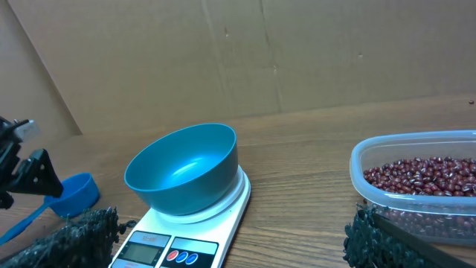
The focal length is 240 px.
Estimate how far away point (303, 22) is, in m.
0.531
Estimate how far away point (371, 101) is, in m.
0.560
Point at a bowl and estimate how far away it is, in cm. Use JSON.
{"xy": [181, 172], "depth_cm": 41.9}
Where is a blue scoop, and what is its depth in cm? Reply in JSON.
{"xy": [78, 198], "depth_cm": 44.9}
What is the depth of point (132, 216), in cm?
41.8
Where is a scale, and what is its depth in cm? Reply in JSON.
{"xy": [171, 241], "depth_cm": 31.6}
